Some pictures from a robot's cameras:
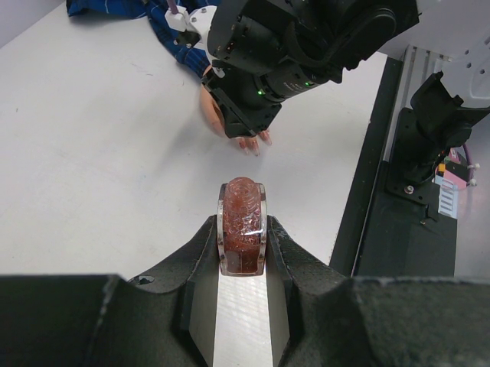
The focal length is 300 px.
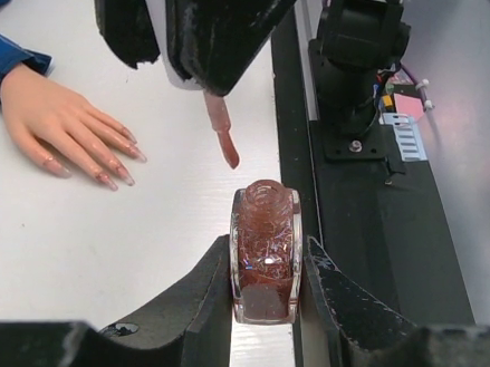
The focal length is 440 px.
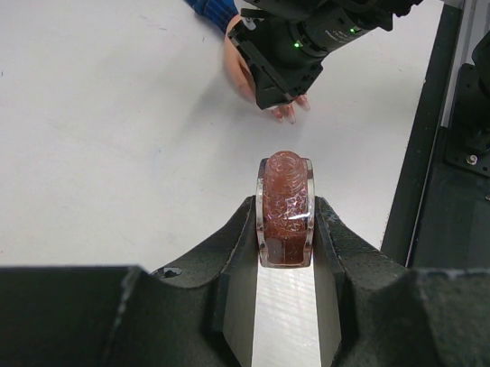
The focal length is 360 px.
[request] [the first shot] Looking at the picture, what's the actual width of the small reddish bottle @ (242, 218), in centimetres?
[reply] Looks like 2.1 cm.
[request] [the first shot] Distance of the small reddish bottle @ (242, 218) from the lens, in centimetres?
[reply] It's roughly 12.7 cm from the lens.
